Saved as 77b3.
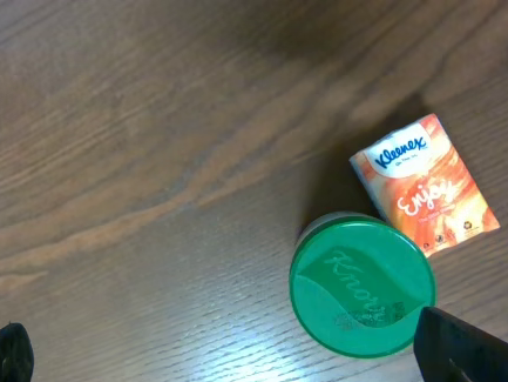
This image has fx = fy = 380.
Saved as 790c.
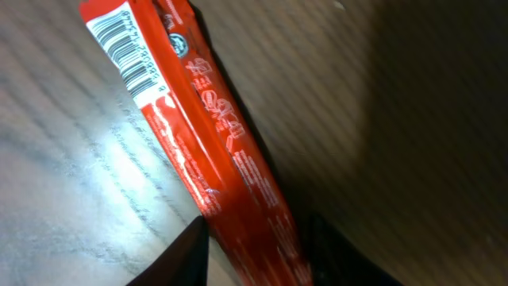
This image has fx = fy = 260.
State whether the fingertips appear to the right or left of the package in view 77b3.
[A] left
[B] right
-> A
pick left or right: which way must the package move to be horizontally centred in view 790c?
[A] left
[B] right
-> B
